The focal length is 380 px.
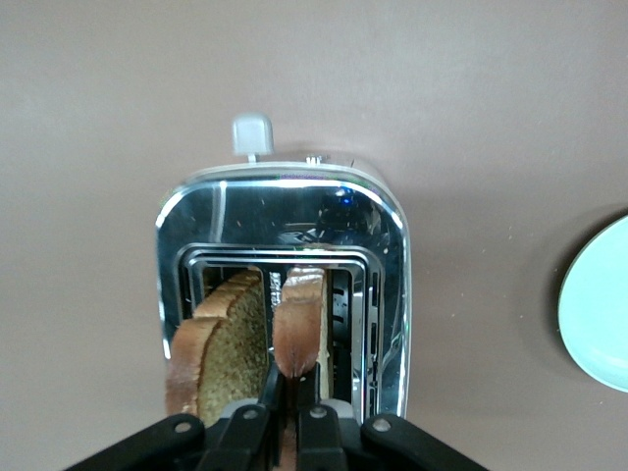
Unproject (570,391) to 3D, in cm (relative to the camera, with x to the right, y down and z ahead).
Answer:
(27.8, 16.6, 41.3)

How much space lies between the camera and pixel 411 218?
1.262 feet

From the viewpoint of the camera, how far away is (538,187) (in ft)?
1.196

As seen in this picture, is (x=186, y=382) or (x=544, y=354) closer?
(x=186, y=382)

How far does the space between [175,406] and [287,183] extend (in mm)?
128

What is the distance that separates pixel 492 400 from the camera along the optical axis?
42.6 centimetres

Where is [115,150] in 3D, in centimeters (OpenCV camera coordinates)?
(-21.3, -9.4, 39.9)

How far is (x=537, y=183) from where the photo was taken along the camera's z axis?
36.3 cm

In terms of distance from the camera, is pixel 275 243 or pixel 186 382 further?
pixel 275 243

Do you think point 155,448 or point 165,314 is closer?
point 155,448

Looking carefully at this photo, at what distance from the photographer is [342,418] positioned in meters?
0.124

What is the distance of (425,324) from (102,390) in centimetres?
40.9

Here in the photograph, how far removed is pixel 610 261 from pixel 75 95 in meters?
0.563

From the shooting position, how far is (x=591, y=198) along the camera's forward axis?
0.361 metres

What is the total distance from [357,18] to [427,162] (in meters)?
0.147

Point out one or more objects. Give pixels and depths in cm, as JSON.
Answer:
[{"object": "pinched slice", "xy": [299, 329], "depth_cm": 15.2}]

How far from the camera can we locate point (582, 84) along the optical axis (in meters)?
0.338

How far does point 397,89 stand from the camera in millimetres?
356
